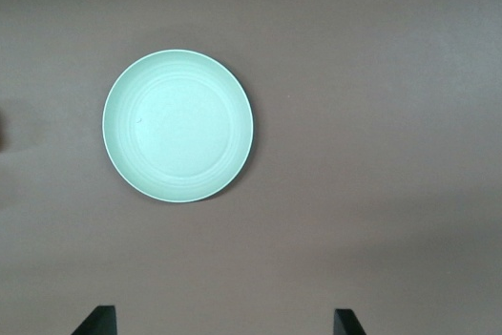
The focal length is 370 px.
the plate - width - 22.6 centimeters
